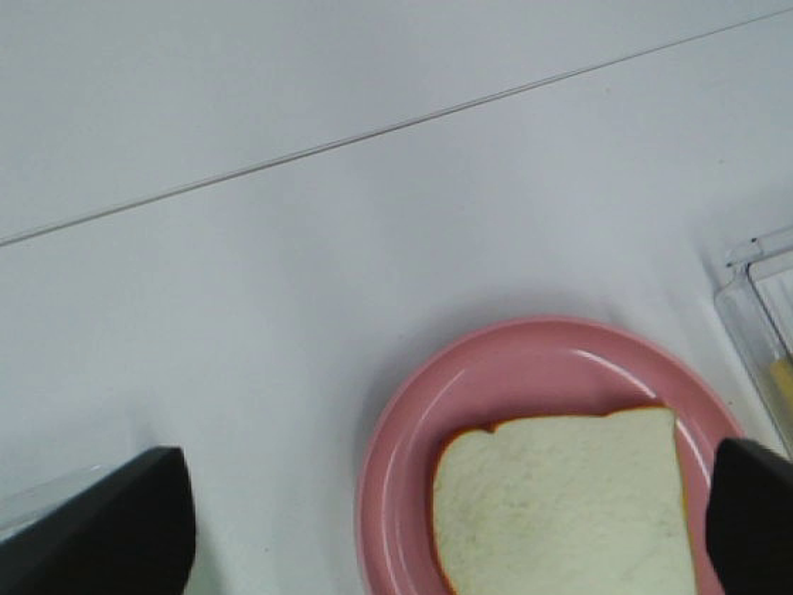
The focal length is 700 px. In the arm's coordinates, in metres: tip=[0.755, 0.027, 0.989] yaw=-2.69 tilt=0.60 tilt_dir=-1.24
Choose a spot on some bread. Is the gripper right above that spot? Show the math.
Bread: at (558, 516)
Going straight down, the gripper lands at: (398, 478)
Offset right in the picture ≈ 0.079 m
Offset up in the picture ≈ -0.017 m
Picture right, in the arm's axes = (cos(yaw), sin(yaw)) = (cos(-2.69), sin(-2.69)) = (-0.900, -0.436)
Picture up, in the arm's axes = (-sin(yaw), cos(yaw)) = (0.436, -0.900)
Move = offset right · picture right + offset up · picture up = 0.079 · (-0.900, -0.436) + (-0.017) · (0.436, -0.900) = (-0.079, -0.019) m
Target = tip + move = (0.755, 0.027) + (-0.079, -0.019) = (0.676, 0.008) m
Distance to move = √((-0.079)² + (-0.019)²) = 0.081 m
Lined up (within 0.02 m)? 0.081 ≥ 0.02, so no
